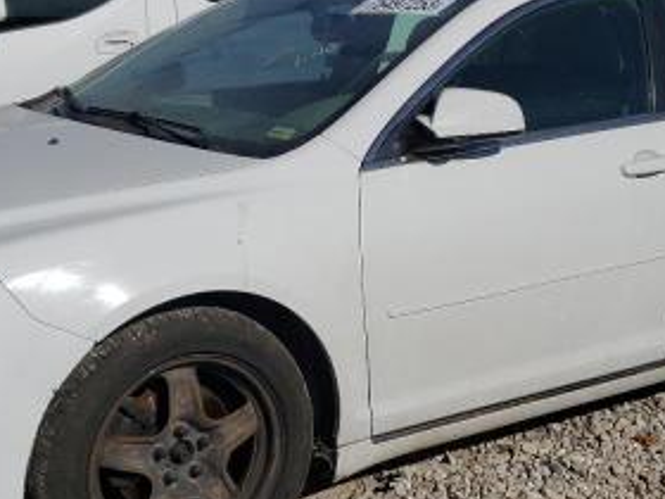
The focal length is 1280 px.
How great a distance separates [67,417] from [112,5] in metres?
4.40

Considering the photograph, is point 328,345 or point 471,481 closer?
point 328,345

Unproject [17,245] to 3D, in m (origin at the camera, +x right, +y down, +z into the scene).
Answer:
(-0.72, -0.01, 2.92)

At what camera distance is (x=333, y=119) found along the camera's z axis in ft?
11.4

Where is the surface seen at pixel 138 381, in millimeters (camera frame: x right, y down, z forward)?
(-460, 314, 3017)

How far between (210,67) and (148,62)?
333mm

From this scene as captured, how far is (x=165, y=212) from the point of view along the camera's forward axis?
3.11 m

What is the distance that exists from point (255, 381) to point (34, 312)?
24.2 inches

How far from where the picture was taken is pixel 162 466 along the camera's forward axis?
313 cm

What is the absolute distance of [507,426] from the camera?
4206 millimetres

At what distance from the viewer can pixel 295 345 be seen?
3.35 metres

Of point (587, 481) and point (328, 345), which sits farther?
point (587, 481)

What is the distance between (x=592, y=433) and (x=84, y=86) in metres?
2.10

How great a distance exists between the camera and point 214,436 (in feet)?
10.5

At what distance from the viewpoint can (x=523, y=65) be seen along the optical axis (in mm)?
3821

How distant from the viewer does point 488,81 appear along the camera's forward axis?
373 centimetres

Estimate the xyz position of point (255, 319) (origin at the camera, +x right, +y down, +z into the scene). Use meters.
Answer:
(-0.20, 0.18, 3.28)

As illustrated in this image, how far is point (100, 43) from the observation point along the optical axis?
685 centimetres

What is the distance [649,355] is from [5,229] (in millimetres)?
2100

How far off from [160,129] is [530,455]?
1592 mm
